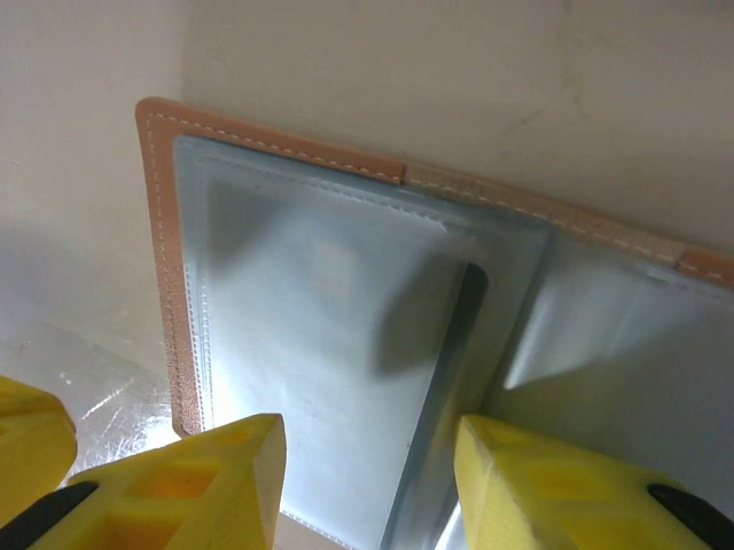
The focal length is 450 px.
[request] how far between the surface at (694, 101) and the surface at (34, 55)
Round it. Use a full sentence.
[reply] A straight line from the surface at (694, 101) to the surface at (34, 55) would be 14 centimeters long.
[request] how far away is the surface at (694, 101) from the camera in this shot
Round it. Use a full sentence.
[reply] The camera sees the surface at (694, 101) at a depth of 6 centimeters.
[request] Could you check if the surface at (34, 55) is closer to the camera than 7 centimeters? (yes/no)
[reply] No.
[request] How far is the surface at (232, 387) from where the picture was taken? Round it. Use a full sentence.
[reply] The surface at (232, 387) lies at roughly 12 centimeters from the camera.
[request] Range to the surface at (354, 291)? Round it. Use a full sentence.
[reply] The estimated depth of the surface at (354, 291) from the camera is 9 centimeters.
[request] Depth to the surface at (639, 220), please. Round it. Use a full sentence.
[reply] The distance from the camera to the surface at (639, 220) is 7 centimeters.
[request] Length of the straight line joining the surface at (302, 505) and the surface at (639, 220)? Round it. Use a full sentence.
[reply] The distance separating the surface at (302, 505) and the surface at (639, 220) is roughly 11 centimeters.
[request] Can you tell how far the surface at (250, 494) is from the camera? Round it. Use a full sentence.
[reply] The distance between the lens and the surface at (250, 494) is 7 centimeters.
